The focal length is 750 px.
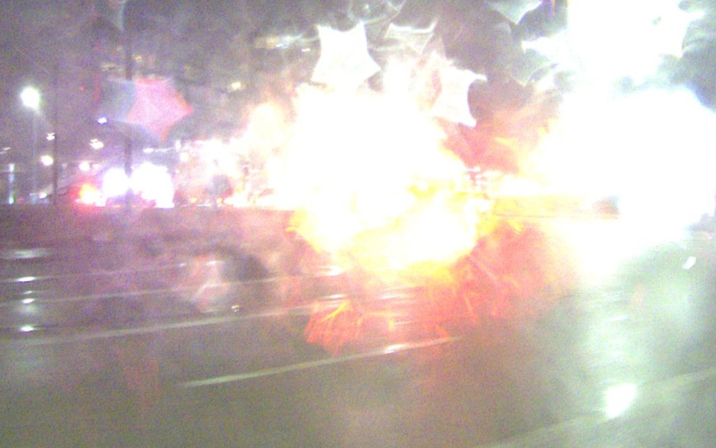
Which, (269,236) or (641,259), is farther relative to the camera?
(269,236)

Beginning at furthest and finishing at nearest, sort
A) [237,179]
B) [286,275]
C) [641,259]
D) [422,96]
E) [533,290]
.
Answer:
1. [422,96]
2. [237,179]
3. [641,259]
4. [286,275]
5. [533,290]

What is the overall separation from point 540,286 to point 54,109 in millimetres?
41437

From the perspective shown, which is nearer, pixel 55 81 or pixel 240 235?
pixel 240 235

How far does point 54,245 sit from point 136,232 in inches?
108

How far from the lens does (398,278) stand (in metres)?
11.2

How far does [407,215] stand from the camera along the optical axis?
3259cm

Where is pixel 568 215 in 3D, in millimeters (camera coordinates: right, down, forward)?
(12618, -581, 47197)

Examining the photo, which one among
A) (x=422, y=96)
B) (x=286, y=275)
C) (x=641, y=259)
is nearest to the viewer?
(x=286, y=275)

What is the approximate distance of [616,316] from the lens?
8.81m

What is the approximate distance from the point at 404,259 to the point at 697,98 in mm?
26411

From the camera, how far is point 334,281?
421 inches

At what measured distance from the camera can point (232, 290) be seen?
31.6 ft

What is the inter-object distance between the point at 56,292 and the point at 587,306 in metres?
6.51

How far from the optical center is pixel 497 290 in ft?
34.7

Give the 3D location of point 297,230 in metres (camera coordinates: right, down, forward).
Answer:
(-1.54, 0.17, 18.82)

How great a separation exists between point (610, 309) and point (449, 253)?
5.96 m

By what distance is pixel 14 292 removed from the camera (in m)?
8.95

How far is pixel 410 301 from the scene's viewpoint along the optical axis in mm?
9230

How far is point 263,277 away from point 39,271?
334 cm

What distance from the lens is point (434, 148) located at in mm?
61829

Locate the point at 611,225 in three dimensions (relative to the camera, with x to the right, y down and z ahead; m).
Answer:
(14.83, 0.00, 46.39)

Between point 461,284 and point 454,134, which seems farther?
point 454,134
